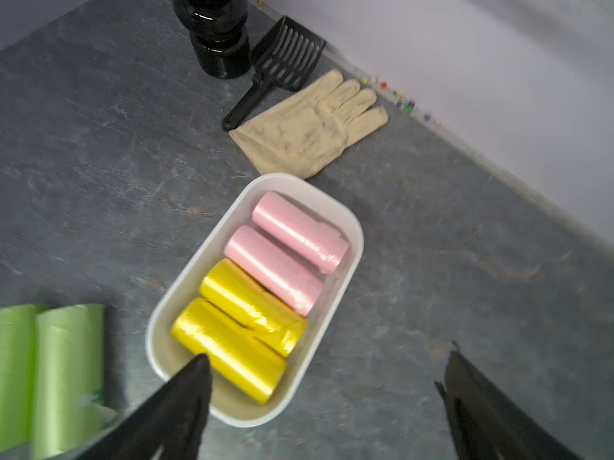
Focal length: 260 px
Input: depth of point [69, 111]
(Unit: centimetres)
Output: Roughly 41.1 centimetres from the viewpoint.
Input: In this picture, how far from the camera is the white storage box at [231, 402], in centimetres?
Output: Somewhere near 27.5 centimetres.
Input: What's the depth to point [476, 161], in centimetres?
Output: 43.8 centimetres or so.
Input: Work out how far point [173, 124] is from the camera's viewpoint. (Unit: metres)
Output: The camera is 0.418 metres from point [173, 124].
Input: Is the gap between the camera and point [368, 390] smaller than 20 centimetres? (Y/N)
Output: N
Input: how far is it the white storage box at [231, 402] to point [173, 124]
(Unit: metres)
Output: About 0.375 metres apart.
